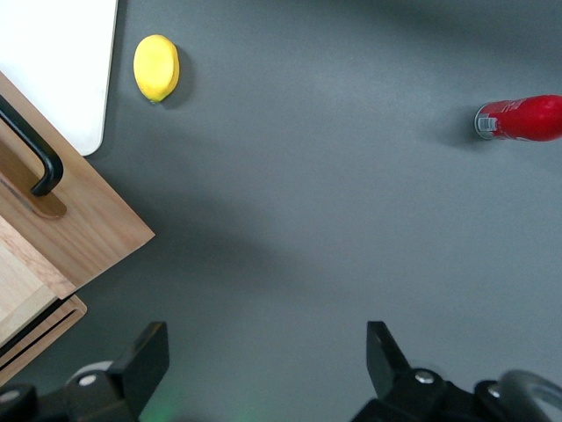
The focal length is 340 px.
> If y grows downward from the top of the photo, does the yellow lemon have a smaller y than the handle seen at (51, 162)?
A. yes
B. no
A
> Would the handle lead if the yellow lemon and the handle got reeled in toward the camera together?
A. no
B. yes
B
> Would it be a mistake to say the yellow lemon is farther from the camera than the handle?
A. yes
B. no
B
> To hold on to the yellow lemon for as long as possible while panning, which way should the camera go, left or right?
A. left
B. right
A
